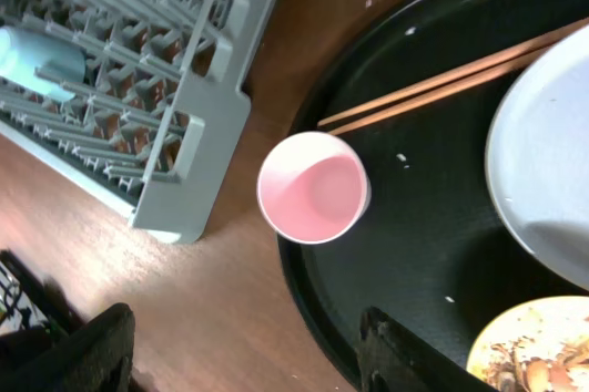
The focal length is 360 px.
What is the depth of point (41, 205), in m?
0.549
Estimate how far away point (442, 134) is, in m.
0.287
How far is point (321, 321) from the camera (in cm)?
32.0
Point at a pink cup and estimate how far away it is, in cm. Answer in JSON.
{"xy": [314, 183], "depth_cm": 28.4}
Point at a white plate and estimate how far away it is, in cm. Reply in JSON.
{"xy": [542, 155], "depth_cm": 25.4}
